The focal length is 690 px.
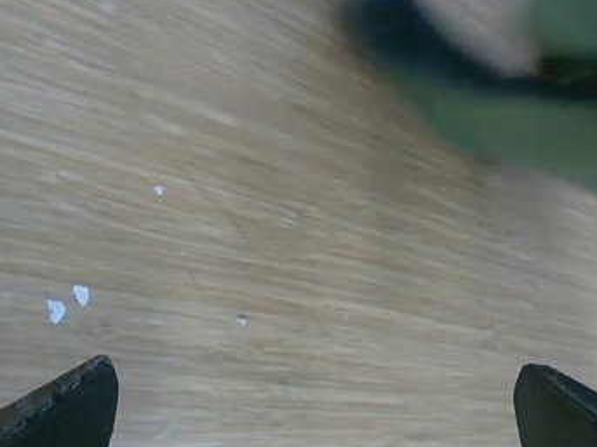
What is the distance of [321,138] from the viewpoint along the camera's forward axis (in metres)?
0.327

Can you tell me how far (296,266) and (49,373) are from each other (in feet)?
0.378

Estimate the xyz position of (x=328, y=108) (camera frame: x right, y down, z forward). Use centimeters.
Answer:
(1.5, -5.5, 33.6)

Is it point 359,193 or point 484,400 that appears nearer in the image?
point 359,193

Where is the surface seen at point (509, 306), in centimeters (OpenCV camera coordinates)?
(12.5, 4.9, 39.7)

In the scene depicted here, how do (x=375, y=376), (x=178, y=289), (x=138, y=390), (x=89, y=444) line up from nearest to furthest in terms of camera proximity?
(x=89, y=444)
(x=138, y=390)
(x=178, y=289)
(x=375, y=376)

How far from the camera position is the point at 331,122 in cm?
33.4

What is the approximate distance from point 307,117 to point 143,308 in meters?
0.126

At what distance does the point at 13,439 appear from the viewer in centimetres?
9.7

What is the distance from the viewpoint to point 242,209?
11.28 inches

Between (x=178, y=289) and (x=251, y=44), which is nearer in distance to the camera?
(x=178, y=289)

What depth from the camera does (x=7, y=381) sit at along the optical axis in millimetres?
211

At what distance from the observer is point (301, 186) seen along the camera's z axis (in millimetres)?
312

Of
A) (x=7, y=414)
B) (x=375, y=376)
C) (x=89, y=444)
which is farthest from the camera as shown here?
(x=375, y=376)

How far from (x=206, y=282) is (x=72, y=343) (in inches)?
2.29

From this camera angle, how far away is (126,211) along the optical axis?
0.827ft

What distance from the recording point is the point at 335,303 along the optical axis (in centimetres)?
30.7

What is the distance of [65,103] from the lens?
24.8 centimetres

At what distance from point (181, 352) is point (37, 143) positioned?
88 millimetres

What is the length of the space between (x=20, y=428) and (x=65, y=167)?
15.4 centimetres

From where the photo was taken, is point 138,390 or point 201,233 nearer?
point 138,390

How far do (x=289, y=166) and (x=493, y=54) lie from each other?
8.28 inches

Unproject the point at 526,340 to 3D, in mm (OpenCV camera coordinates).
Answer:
(138, 70, 401)
